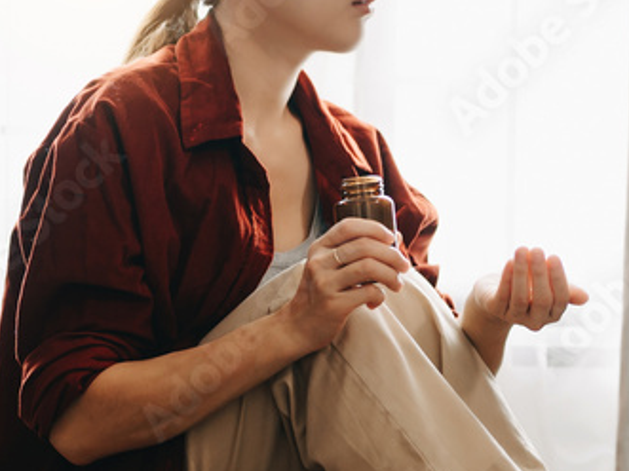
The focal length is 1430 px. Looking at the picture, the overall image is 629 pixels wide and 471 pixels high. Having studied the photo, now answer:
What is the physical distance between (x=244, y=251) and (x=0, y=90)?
64cm

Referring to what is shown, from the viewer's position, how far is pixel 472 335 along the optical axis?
171 cm

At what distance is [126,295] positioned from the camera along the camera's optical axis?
154cm

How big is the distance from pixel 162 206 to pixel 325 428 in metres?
0.31

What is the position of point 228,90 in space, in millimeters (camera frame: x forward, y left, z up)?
(1658, 97, 167)

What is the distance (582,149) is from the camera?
2142 mm

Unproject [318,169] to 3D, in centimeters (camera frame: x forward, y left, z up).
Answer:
(175, -1, 8)

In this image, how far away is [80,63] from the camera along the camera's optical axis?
6.90 ft

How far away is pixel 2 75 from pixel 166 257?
644 millimetres

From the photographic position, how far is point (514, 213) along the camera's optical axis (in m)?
2.10

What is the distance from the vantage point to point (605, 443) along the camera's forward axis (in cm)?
211

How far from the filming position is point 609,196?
2142 mm

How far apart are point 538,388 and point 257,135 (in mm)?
612

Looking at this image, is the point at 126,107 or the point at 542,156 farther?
the point at 542,156

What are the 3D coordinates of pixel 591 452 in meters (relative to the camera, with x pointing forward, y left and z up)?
(2.11, -0.41, -0.33)

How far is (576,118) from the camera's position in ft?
7.03

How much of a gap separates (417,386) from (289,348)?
135 mm

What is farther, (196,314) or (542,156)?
(542,156)

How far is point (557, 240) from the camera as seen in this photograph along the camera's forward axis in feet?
6.99

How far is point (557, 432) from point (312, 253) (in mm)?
823
